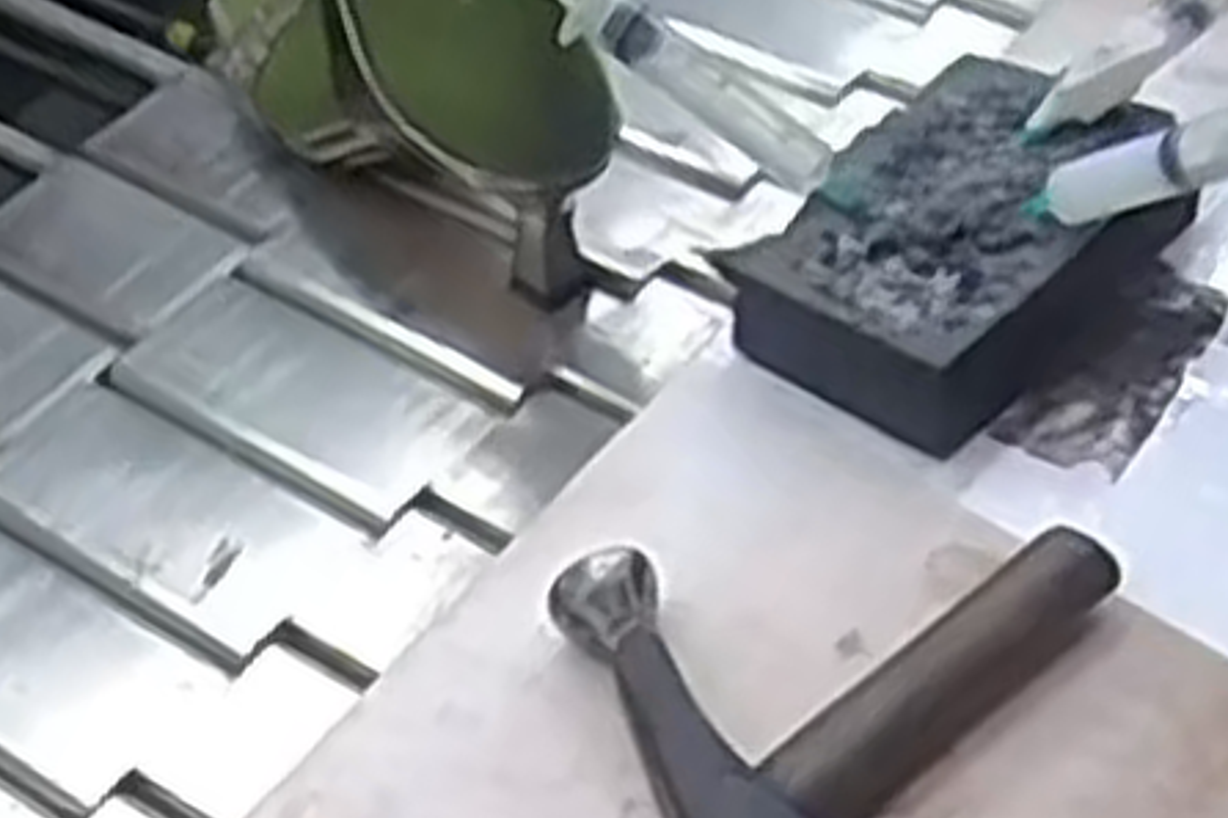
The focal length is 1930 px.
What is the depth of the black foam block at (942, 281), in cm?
55.8
